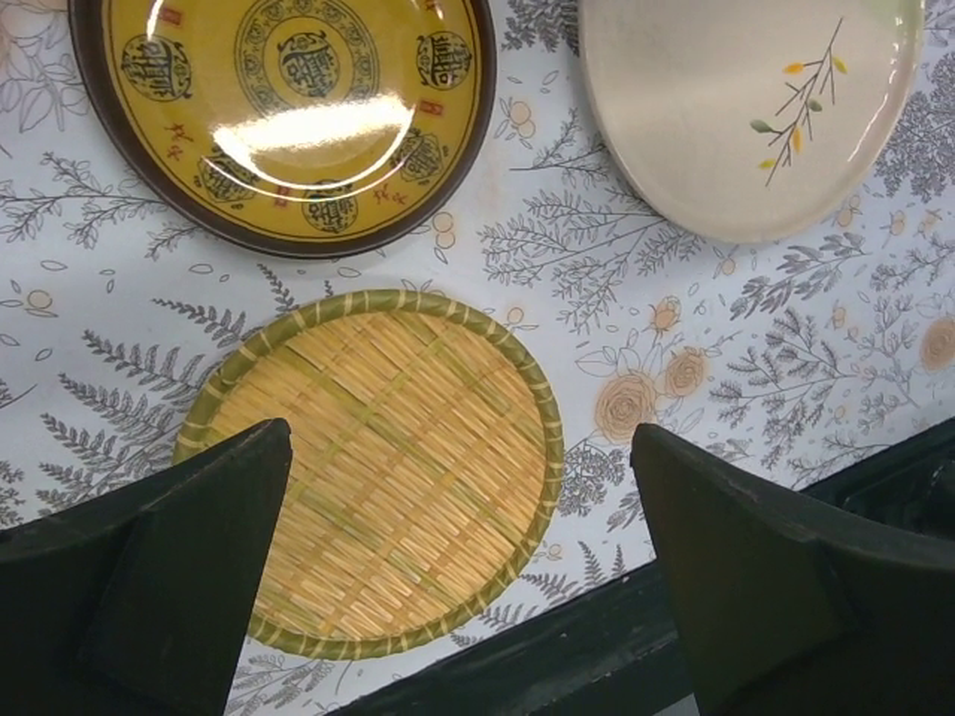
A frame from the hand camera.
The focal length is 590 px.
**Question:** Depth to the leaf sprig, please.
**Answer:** ~31 centimeters

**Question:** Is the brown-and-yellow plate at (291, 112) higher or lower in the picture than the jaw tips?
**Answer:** higher

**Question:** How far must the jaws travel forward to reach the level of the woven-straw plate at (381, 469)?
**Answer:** ~6 centimeters

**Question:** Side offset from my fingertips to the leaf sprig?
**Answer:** right by 18 centimeters

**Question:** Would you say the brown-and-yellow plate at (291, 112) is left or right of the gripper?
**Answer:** left

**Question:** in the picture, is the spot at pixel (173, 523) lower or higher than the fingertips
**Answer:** lower

